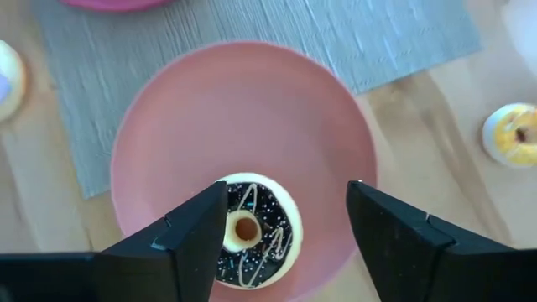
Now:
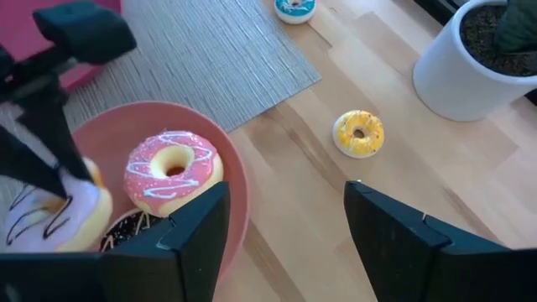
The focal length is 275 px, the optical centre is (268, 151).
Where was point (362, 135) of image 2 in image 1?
[522, 139]
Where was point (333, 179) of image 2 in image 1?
[467, 184]
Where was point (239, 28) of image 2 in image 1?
out of view
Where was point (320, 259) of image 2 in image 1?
hidden
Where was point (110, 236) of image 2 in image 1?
hidden
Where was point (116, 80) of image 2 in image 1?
out of view
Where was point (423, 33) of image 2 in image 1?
out of view
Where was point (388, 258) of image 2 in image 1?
on the gripper
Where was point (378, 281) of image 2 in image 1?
on the gripper
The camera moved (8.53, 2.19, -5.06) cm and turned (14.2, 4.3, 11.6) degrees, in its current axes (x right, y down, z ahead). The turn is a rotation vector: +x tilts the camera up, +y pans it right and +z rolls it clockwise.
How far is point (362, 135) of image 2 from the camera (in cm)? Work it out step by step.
In image 1: (522, 139)
Lens distortion: small
Without the rotation = (522, 139) rotated by (-14.2, -4.3, -11.6) degrees = (485, 160)
Shift in x = 485 - 362 = 123 px
Pixels from centre = 485 - 268 = 217 px
Depth = (focal length * move right - pixels from centre * move ahead) / shift = (275 * 8.53 - 217 * (-5.06)) / 123 = (2345.75 - (-1098.02)) / 123 = 3443.77 / 123 = 28.0 cm
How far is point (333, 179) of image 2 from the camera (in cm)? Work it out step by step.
In image 1: (467, 184)
Lens distortion: small
Without the rotation = (467, 184) rotated by (-14.2, -4.3, -11.6) degrees = (454, 213)
Shift in x = 454 - 333 = 121 px
Pixels from centre = 454 - 268 = 186 px
Depth = (focal length * move right - pixels from centre * move ahead) / shift = (275 * 8.53 - 186 * (-5.06)) / 121 = (2345.75 - (-941.16)) / 121 = 3286.91 / 121 = 27.2 cm
